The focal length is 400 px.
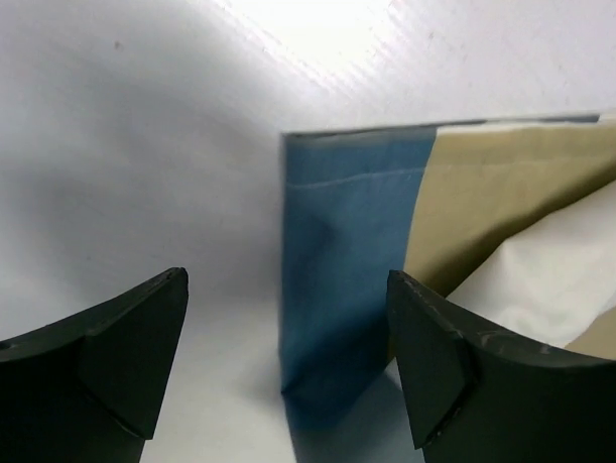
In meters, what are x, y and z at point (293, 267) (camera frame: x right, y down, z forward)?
(-0.007, 0.018, 0.192)

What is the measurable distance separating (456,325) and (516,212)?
0.143 meters

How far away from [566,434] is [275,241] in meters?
0.142

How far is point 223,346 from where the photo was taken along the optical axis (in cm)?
20.7

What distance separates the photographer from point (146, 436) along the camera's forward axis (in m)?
0.111

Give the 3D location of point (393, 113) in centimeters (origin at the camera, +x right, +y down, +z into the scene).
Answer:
(3.6, -5.0, 16.8)

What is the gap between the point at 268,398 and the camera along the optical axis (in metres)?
0.235

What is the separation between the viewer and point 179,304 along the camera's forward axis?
0.139 metres

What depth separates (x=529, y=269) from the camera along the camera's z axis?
196mm

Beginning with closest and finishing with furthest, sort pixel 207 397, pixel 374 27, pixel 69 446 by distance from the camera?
1. pixel 69 446
2. pixel 374 27
3. pixel 207 397

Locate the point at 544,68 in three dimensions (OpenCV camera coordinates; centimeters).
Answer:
(10.4, -7.1, 17.4)

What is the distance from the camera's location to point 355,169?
0.572 feet

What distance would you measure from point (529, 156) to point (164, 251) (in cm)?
17.8

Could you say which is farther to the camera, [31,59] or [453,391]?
[31,59]

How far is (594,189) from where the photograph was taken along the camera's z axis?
0.702ft

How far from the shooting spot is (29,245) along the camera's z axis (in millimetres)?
157

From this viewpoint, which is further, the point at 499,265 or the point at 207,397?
the point at 207,397

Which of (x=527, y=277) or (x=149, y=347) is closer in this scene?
(x=149, y=347)

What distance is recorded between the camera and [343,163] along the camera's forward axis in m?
0.172

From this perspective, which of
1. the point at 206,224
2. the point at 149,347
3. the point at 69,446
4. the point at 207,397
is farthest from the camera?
the point at 207,397

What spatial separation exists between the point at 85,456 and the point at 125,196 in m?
0.101

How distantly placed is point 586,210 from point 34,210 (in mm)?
256

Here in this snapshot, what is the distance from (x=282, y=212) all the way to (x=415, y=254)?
7.5 centimetres
